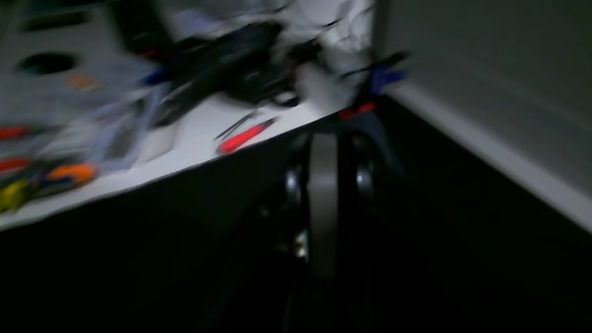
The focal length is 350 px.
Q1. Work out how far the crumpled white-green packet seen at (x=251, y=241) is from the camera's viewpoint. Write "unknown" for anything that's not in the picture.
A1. unknown

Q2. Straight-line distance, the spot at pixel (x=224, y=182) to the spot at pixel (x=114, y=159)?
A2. 19.1 cm

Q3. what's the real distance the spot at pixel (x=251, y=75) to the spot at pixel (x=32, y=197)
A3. 39.2 cm

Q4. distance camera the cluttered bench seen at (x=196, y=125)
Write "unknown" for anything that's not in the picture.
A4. 63.3 cm

